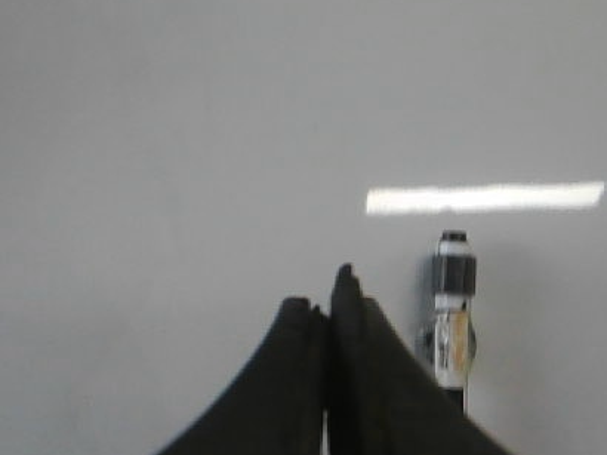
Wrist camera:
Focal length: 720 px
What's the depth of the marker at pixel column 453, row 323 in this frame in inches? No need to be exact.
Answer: 14 in
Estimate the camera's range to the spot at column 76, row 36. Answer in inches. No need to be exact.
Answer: 16 in
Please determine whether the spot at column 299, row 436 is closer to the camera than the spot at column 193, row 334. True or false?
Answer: True
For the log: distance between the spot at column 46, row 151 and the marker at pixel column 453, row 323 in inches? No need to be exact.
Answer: 9 in
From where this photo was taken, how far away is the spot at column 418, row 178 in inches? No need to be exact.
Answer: 16 in
